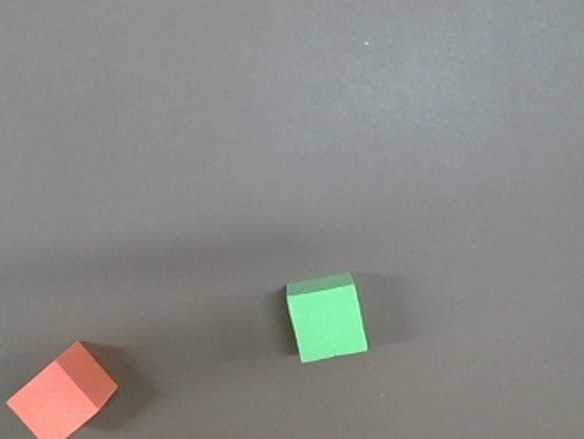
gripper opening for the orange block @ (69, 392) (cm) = 8
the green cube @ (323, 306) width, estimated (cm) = 6
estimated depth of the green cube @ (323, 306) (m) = 0.56
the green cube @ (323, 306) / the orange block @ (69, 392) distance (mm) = 235
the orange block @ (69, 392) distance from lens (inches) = 23
